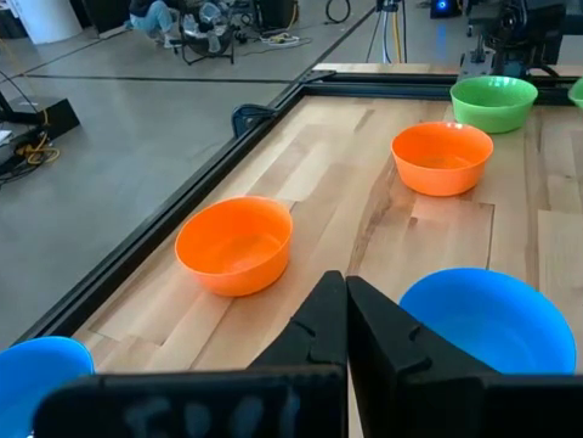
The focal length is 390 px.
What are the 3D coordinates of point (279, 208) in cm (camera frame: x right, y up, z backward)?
(-1.2, 1.1, -42.4)

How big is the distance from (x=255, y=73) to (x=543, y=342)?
376.3 cm

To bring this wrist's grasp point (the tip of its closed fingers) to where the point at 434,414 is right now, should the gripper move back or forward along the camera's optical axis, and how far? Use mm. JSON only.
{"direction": "back", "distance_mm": 61}

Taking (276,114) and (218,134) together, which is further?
(218,134)

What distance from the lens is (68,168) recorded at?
277.9 cm

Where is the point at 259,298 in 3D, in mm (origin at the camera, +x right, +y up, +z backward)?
(-31, -79, -390)

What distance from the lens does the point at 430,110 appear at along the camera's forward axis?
0.649 m

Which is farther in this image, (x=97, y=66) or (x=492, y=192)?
(x=97, y=66)

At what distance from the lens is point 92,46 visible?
5.218 meters

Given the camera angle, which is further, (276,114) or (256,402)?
(276,114)

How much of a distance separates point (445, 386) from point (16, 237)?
267.5cm

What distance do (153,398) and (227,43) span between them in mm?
4791

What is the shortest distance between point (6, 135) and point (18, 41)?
3.422 m

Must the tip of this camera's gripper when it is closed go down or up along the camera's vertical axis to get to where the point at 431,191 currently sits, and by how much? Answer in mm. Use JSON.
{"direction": "up", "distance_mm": 53}

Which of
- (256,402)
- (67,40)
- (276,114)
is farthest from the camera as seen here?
(67,40)

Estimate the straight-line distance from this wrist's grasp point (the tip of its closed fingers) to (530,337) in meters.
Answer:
0.256

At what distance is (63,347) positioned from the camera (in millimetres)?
325

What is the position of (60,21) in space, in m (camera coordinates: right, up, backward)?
(-2.874, 2.459, -5.041)

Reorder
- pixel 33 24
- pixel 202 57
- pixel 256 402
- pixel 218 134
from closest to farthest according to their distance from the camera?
pixel 256 402
pixel 218 134
pixel 202 57
pixel 33 24

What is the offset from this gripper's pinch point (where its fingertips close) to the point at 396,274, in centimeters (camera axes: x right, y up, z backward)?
(8.8, -3.5, -27.5)

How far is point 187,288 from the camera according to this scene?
1.369 ft

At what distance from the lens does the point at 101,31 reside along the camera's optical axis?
527.4 centimetres

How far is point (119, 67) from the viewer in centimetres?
448.1

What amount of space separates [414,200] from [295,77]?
3.237 m

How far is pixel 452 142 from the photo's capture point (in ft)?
1.691

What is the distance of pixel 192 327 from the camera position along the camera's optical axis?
0.376m

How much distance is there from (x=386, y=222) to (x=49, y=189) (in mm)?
2736
